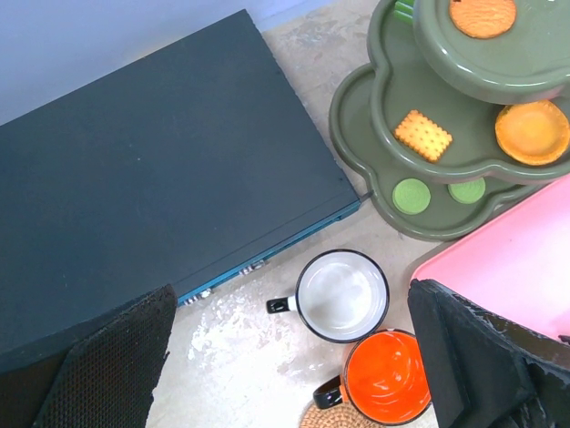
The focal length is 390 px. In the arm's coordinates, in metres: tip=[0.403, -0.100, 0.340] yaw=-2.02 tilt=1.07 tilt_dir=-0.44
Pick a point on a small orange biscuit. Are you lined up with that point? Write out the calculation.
Small orange biscuit: at (483, 18)
Going straight down, the gripper lands at: (312, 306)
Error right in the image ≈ 0.114 m
Error up in the image ≈ 0.179 m
Image right, in the arm's axes = (cos(yaw), sin(yaw)) = (cos(-2.02), sin(-2.02)) = (-0.434, -0.901)
Image up, in the arm's axes = (-sin(yaw), cos(yaw)) = (0.901, -0.434)
Move = error right × image right + error up × image up = 0.114 × (-0.434, -0.901) + 0.179 × (0.901, -0.434) = (0.112, -0.180) m
Goal = tip + move = (0.403, -0.100) + (0.112, -0.180) = (0.515, -0.280) m
Distance to move = √(0.112² + (-0.180)²) = 0.212 m
Lined up (within 0.02 m)? 0.212 ≥ 0.02, so no
